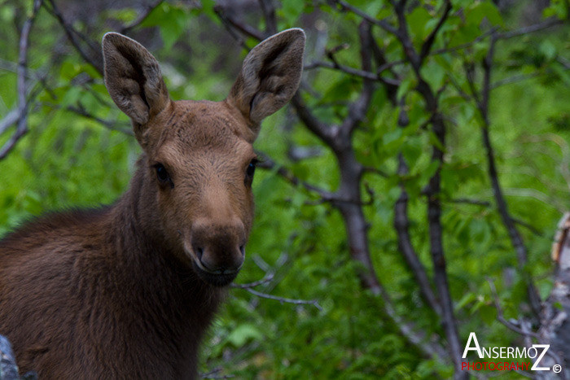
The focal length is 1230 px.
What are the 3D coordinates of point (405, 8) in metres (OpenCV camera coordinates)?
(1.15, -1.72, 11.69)

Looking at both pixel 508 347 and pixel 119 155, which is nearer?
pixel 508 347

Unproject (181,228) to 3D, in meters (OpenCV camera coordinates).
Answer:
(-0.61, 0.23, 7.26)

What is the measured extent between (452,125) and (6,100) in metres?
9.44

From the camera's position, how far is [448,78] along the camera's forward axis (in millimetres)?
10508

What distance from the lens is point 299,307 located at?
1303cm

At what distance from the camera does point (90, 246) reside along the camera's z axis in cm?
819

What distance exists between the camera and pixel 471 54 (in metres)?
12.0

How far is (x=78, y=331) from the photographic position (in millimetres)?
7363

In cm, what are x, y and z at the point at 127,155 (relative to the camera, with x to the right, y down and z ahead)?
(-265, -58, 2073)

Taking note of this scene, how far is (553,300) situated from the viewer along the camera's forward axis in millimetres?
9391

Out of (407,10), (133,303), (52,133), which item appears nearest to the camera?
(133,303)

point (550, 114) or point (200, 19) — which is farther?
point (200, 19)

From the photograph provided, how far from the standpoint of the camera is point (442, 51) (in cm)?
990

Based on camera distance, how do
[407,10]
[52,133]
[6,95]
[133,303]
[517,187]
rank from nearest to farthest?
[133,303] → [407,10] → [517,187] → [52,133] → [6,95]

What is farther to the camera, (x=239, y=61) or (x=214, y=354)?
(x=239, y=61)

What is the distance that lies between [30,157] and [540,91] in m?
10.7

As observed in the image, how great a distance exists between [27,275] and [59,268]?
20cm

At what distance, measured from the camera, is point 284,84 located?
29.9 feet

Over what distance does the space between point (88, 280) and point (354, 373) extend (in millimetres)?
3928

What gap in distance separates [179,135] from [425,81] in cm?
331

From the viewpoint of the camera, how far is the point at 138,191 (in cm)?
822

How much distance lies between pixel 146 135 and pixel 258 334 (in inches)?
137
